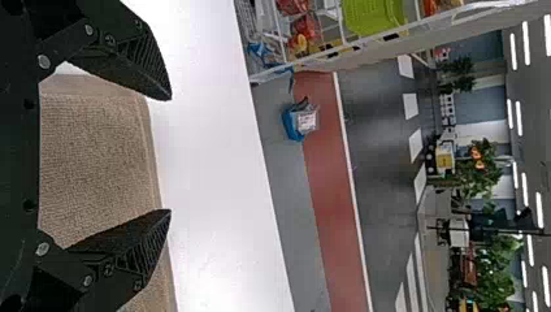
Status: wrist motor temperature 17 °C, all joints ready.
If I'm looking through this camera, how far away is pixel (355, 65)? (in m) 2.47 m, roughly.
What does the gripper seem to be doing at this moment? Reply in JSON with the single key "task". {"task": "holding its jaws open over a table, with nothing gripped between the tips"}
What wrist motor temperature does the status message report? The status message reports a wrist motor temperature of 17 °C.
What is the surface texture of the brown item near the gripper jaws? It has a coarse, woven-looking texture.
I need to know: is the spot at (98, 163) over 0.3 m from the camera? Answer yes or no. no
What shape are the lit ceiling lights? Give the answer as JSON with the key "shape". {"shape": "long thin strips"}
